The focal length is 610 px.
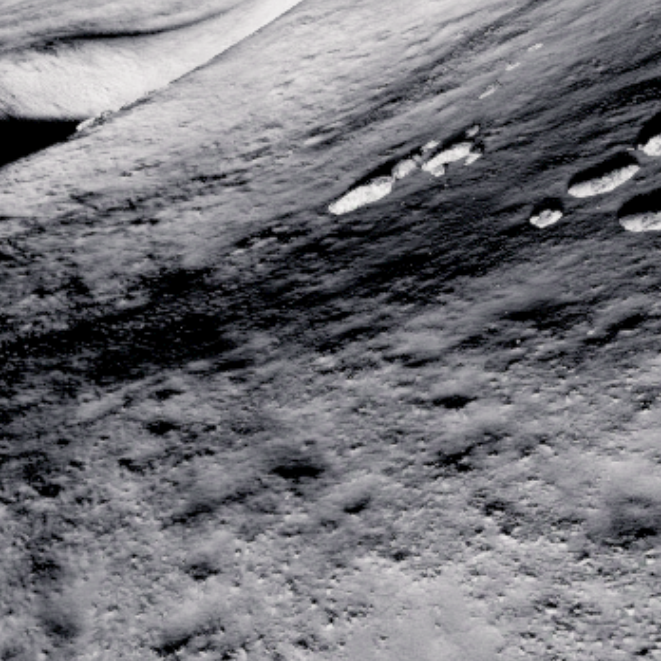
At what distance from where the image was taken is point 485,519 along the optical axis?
6.87m

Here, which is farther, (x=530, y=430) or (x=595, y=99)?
(x=595, y=99)

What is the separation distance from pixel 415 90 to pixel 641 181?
17.0 metres

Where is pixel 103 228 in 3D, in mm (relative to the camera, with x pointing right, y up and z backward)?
(-11859, 5285, -30457)

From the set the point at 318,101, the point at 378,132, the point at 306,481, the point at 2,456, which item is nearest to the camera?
the point at 306,481

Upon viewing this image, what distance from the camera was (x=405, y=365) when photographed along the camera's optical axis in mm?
9826

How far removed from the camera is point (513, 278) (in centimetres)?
1052

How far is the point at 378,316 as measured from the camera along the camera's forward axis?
456 inches

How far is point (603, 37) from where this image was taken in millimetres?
19595

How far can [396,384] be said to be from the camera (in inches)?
376

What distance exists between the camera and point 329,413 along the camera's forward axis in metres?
9.75

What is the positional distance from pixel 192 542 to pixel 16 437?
26.9 feet

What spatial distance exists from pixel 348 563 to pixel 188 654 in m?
2.23

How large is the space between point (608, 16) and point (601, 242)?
1461 centimetres

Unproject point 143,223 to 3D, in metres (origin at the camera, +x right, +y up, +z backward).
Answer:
(-9.26, 5.27, -29.00)

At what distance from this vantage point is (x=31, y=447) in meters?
13.6

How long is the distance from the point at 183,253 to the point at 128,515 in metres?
14.3

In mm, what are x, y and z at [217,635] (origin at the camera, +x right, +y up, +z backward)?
(-1385, -3672, -7167)

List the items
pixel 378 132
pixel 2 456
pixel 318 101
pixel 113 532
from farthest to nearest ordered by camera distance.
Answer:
pixel 318 101
pixel 378 132
pixel 2 456
pixel 113 532

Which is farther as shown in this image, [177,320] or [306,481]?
[177,320]

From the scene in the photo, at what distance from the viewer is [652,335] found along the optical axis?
7.96m

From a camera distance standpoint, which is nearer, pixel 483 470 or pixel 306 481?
pixel 483 470

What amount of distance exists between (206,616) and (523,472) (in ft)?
13.9
